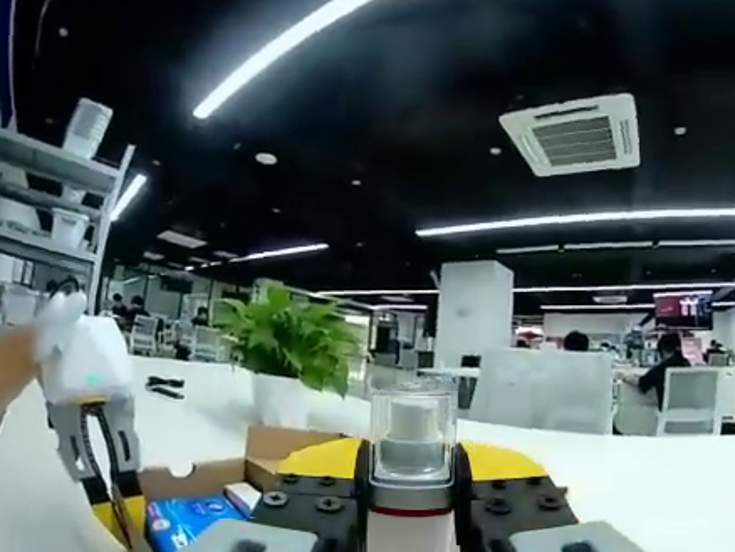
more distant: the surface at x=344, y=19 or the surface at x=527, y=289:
The surface at x=527, y=289
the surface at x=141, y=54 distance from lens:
1.93 metres
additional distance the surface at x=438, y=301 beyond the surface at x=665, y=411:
3.47 metres
